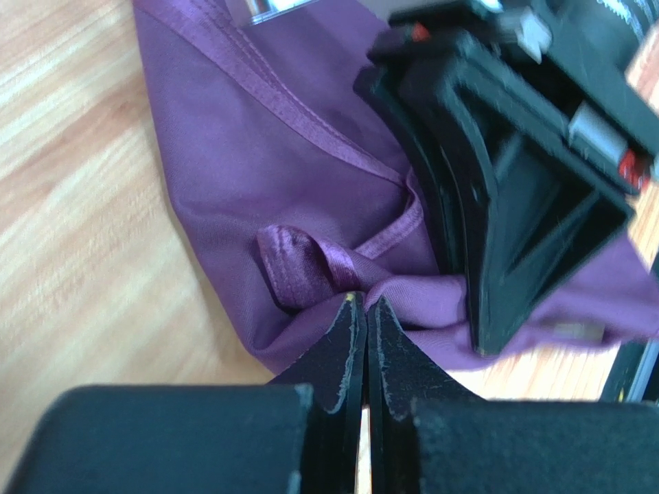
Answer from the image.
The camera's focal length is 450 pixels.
Report the depth difference of the spot at pixel column 598, row 395 with respect to the spot at pixel column 535, row 224.
A. 0.072 meters
B. 0.119 meters
Answer: A. 0.072 meters
Report the depth difference of the spot at pixel column 602, row 233 with respect to the spot at pixel column 420, row 40.
A. 0.026 meters
B. 0.054 meters
Answer: A. 0.026 meters
Using depth, how far is the spot at pixel column 535, row 224 from the spot at pixel column 320, row 50?
A. 0.129 meters
B. 0.064 meters
Answer: A. 0.129 meters
does the camera sit more than 0.3 meters from the spot at pixel column 320, row 50
A. No
B. Yes
Answer: A. No
Say the depth of the spot at pixel column 172, row 53.
A. 0.189 meters
B. 0.029 meters
C. 0.054 meters
D. 0.101 meters
Answer: A. 0.189 meters
Tell me the distance from the camera to the spot at pixel column 106, row 160.
A. 0.362 meters
B. 1.557 meters
C. 0.175 meters
D. 0.751 meters
Answer: C. 0.175 meters
Tell me how far it is between the spot at pixel column 598, row 395 and the spot at pixel column 602, row 233.
A. 0.122 meters
B. 0.071 meters
Answer: A. 0.122 meters
Can you estimate how far the spot at pixel column 420, row 40 is from the spot at pixel column 106, row 160?
A. 0.123 meters
B. 0.181 meters
Answer: A. 0.123 meters
